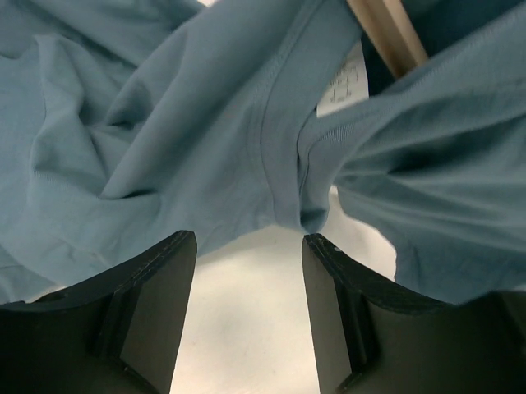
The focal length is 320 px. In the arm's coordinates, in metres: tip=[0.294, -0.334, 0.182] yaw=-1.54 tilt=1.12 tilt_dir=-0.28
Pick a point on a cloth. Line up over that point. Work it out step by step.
Cloth: at (152, 125)
Spot straight below the gripper: (158, 243)
Error right in the image: about -0.039 m
Error up in the image: about 0.057 m
Image right, in the arm's axes = (cos(yaw), sin(yaw)) = (cos(-1.54), sin(-1.54)) = (0.031, -1.000)
Image up, in the arm's axes = (-sin(yaw), cos(yaw)) = (1.000, 0.031)
Move = error right * image right + error up * image up = -0.039 * (0.031, -1.000) + 0.057 * (1.000, 0.031) = (0.056, 0.041) m
Goal = tip + move = (0.294, -0.334) + (0.056, 0.041) = (0.350, -0.293) m
Length of the move = sqrt(0.056^2 + 0.041^2) = 0.069 m
Lined up before the move (within 0.02 m)? 0.069 >= 0.02, so no
